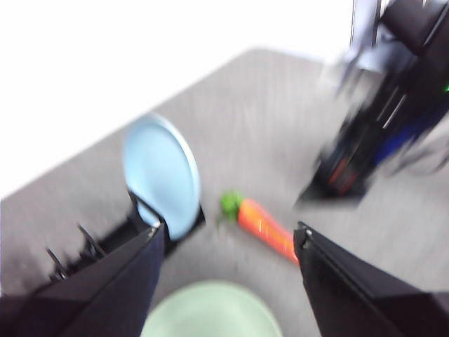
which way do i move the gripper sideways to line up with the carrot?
Right
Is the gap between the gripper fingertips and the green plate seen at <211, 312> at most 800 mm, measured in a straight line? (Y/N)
Y
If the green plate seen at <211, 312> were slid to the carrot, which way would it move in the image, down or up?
Up
